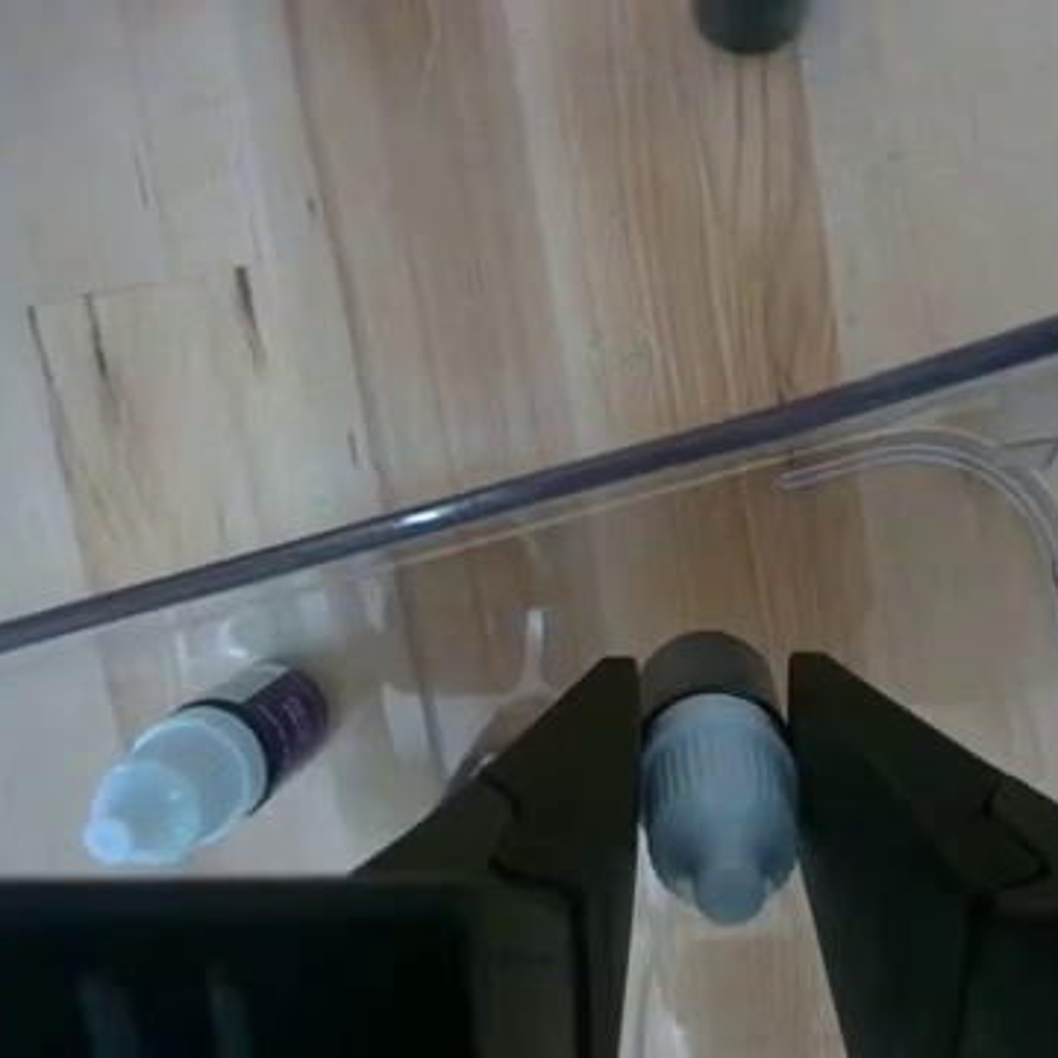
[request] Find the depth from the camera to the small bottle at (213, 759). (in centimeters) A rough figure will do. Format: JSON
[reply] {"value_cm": 13}
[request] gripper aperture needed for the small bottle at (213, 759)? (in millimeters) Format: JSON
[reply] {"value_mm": 17}
